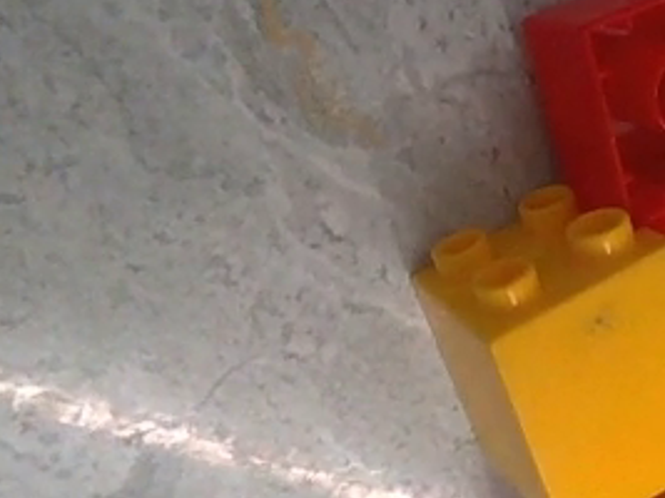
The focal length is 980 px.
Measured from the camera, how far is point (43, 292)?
0.146m

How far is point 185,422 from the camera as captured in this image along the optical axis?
158mm

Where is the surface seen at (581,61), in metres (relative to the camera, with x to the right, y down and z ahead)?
(0.035, -0.026, 0.136)

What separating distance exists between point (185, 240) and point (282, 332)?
22 millimetres

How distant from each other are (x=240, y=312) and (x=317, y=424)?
0.025m

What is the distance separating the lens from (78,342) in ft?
0.490

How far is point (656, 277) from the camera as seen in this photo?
0.136 meters

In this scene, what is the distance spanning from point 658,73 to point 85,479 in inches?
4.21

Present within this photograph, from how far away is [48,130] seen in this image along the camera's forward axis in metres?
0.140

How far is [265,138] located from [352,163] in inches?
0.57

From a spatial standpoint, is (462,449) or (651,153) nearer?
(651,153)

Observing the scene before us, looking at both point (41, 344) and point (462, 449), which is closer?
point (41, 344)

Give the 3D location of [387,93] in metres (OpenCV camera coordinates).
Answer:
(0.009, -0.024, 0.151)

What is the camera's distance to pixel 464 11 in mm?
151

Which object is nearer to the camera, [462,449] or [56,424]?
[56,424]

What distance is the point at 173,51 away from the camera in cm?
14.1

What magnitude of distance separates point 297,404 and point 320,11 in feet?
0.207

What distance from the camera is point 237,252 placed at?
152 mm

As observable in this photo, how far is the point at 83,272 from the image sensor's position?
0.481 ft

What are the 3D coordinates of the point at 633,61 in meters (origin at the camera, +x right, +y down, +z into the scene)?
(0.043, -0.027, 0.139)

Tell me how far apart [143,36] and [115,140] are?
0.051ft
